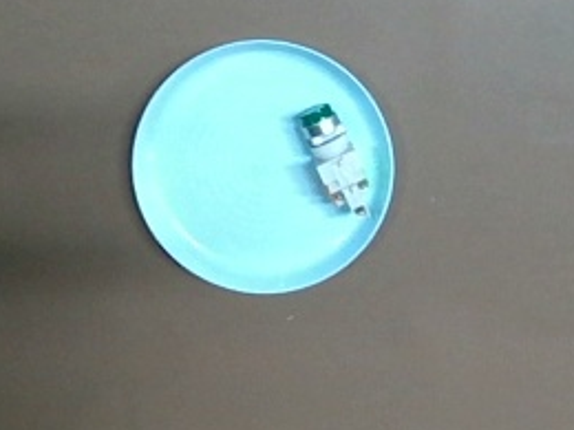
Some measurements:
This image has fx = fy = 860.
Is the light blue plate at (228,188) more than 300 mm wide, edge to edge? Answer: No.
